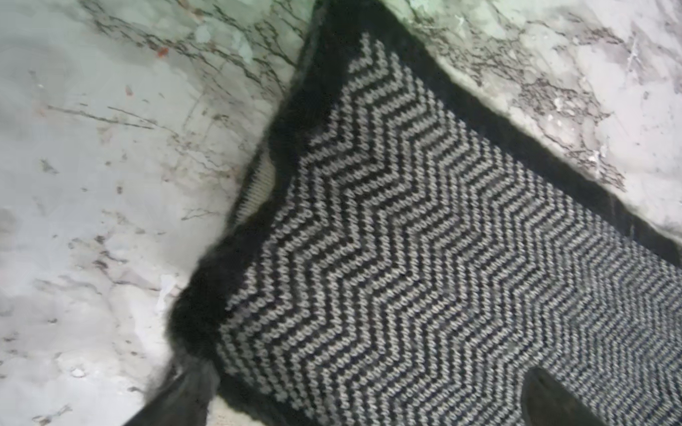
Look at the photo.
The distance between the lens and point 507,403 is 21.7 cm.
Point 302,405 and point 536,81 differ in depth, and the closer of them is point 302,405.
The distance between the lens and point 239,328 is 16.7 cm.
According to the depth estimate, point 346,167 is 17.8 cm from the camera.
